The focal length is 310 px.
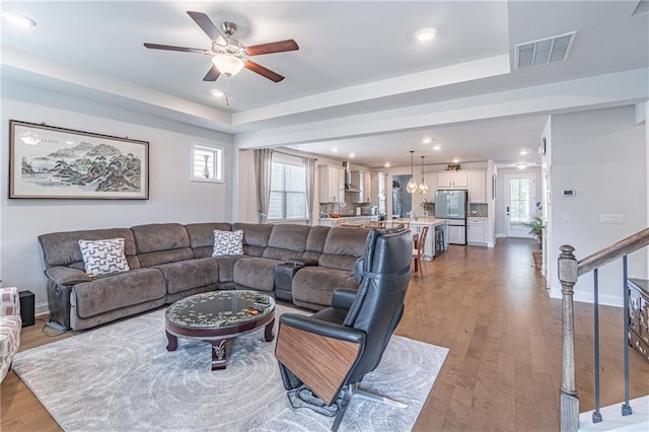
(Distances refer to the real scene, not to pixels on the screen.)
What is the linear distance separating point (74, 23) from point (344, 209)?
767cm

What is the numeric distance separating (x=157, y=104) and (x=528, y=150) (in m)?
8.13

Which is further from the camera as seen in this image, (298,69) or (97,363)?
(298,69)

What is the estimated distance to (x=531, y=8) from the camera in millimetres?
2096

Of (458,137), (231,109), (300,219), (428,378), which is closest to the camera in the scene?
(428,378)

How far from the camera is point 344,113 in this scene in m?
4.58

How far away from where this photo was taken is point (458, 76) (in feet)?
11.1

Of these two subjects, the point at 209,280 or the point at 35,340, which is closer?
the point at 35,340

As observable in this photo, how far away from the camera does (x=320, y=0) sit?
7.61 feet

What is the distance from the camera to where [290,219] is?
25.0 feet

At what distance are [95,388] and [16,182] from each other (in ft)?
9.07

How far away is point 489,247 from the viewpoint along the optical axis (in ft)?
29.3

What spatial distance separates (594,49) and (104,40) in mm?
4420

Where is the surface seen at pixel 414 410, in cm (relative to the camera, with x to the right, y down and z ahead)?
(58, 124, 201)

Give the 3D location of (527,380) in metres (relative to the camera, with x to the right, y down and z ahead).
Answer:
(1.51, 1.22, 2.33)

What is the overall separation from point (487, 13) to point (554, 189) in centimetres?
288

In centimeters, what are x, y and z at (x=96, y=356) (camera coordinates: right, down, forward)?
(-195, 120, 268)

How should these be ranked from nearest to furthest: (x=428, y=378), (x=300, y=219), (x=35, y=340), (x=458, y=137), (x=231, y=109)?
(x=428, y=378) < (x=35, y=340) < (x=231, y=109) < (x=458, y=137) < (x=300, y=219)

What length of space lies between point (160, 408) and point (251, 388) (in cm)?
58

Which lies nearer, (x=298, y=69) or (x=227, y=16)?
(x=227, y=16)

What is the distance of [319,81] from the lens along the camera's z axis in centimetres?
386

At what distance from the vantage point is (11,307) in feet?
8.95

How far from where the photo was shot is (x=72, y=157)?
396 centimetres
